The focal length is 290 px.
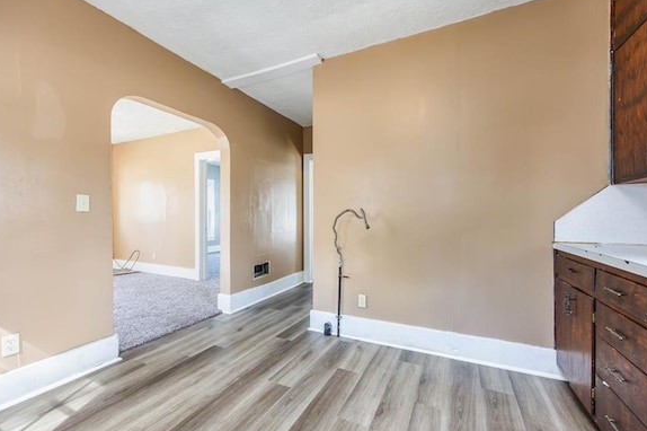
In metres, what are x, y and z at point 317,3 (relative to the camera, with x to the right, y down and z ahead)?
(-0.05, -1.53, 2.03)

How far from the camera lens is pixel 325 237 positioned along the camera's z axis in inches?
111

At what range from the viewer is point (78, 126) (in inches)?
78.7

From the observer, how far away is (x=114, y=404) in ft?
5.61

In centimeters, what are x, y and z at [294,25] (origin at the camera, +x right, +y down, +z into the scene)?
(-23, -153, 227)

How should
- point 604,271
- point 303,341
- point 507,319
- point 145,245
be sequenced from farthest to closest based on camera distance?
point 145,245 > point 303,341 > point 507,319 > point 604,271

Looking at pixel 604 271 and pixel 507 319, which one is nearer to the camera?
pixel 604 271

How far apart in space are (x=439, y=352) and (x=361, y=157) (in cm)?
177

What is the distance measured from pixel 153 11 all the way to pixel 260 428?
2888mm

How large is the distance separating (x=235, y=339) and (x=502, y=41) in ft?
10.8

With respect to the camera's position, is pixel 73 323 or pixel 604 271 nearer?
pixel 604 271

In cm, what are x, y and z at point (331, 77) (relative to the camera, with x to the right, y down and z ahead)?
(8, -134, 275)

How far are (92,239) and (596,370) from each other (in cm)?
321

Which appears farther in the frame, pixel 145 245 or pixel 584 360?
pixel 145 245

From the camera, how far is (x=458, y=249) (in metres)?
2.29

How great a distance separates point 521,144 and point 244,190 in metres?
2.87

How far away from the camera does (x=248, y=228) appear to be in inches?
144

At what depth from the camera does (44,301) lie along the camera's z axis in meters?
1.85

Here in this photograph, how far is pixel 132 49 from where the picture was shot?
7.61 ft

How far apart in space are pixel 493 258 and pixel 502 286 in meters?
0.21

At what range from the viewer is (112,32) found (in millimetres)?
2180

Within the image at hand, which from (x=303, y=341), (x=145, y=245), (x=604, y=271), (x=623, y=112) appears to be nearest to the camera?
(x=604, y=271)

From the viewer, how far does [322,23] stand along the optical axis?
7.37 feet
